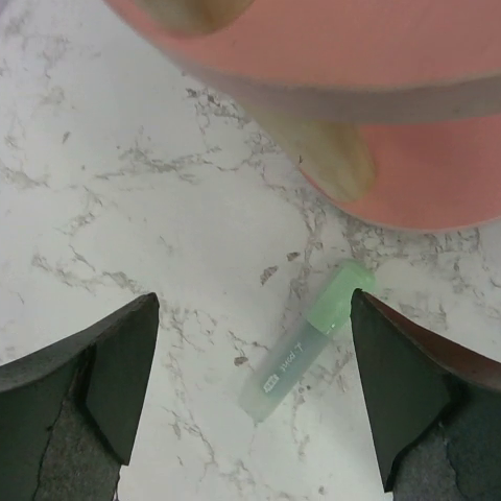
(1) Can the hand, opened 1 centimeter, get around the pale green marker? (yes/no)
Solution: no
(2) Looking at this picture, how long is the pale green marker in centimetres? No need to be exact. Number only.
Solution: 12
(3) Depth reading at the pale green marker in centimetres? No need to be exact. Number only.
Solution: 25
